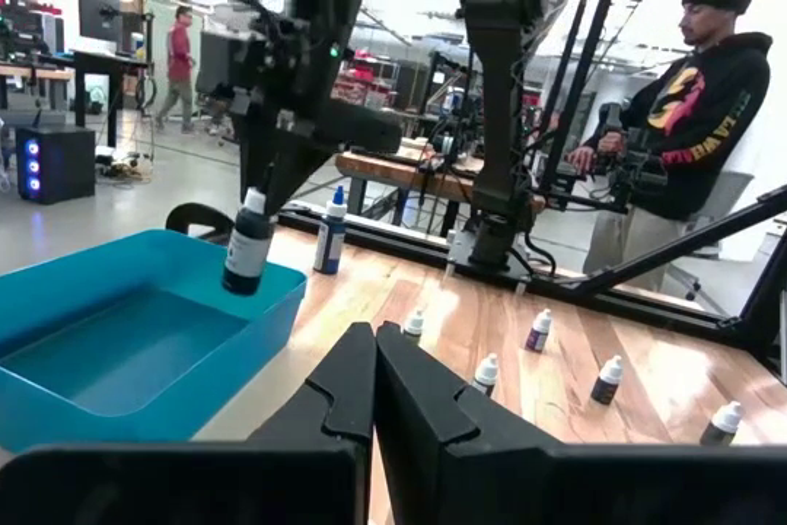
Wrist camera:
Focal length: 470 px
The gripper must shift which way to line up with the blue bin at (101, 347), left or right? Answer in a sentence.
Relative to the gripper, the blue bin is on the left.

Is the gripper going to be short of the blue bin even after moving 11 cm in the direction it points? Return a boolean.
True

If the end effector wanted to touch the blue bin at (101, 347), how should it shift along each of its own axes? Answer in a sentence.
The hand-frame displacement from the fingertips to the blue bin at (101, 347) is 21.1 cm to the left, 14.6 cm down and 25.5 cm forward.

